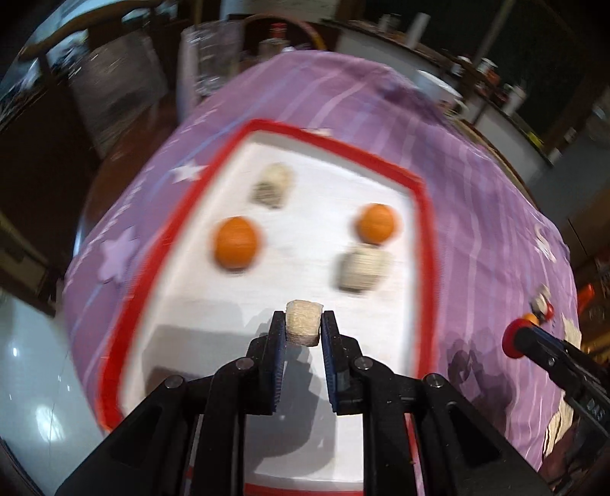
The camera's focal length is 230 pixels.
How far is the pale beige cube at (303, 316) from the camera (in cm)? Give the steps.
Actual span ≈ 2.3 cm
Endpoints: (300, 345), (305, 300)
Apparent span = √((305 - 300)² + (345 - 300)²) = 45 px
Depth = focal length · actual span / apparent span = 230 · 2.3 / 45 = 11.8 cm
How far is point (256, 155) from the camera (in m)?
0.23
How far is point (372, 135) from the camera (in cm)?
28.5
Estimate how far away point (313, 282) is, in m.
0.18
